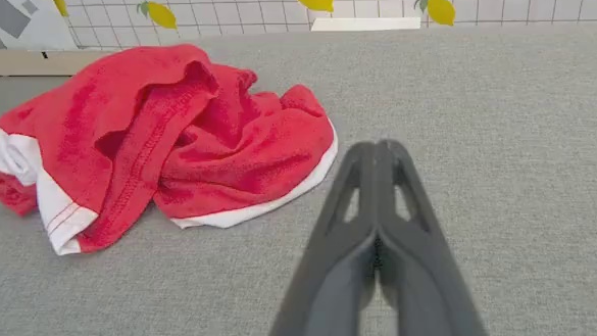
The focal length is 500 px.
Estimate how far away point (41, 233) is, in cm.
31.9
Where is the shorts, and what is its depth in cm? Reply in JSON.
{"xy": [153, 140], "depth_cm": 29.6}
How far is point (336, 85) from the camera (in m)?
0.41
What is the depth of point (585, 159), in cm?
30.9
